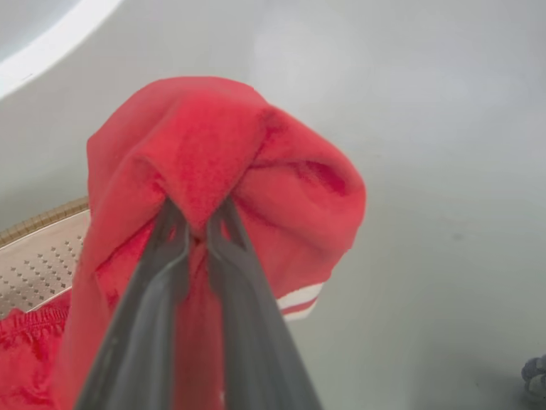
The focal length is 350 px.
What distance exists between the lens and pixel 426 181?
595mm

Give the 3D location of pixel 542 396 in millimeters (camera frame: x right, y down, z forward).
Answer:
(304, 218, 461)

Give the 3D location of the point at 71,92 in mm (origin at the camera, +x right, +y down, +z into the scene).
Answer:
(-164, -92, 258)

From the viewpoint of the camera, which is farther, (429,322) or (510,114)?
(510,114)

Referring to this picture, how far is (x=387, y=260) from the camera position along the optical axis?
20.57 inches

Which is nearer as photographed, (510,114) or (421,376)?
(421,376)

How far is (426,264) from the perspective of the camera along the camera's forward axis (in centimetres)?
53.7

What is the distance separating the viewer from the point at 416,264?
0.533 metres

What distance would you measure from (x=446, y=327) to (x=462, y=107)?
39.4 centimetres

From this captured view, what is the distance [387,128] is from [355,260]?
246 millimetres

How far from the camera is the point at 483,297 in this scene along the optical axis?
1.776ft

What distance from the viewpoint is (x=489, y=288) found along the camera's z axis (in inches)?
21.61

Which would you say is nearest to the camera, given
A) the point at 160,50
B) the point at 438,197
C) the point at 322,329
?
the point at 160,50

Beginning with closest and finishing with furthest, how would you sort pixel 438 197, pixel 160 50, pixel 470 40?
pixel 160 50
pixel 438 197
pixel 470 40

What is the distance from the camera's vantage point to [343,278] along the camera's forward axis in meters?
0.493

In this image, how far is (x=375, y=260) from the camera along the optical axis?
51.7 centimetres

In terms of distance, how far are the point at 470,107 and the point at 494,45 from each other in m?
0.216

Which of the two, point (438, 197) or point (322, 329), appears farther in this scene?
point (438, 197)

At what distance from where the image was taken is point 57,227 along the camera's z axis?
29.0 cm

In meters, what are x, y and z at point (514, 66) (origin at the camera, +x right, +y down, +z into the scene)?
(0.485, -0.282, 0.774)

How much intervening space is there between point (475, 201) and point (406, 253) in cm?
16.1

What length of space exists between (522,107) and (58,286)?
839 mm

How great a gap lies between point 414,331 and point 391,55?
1.639ft
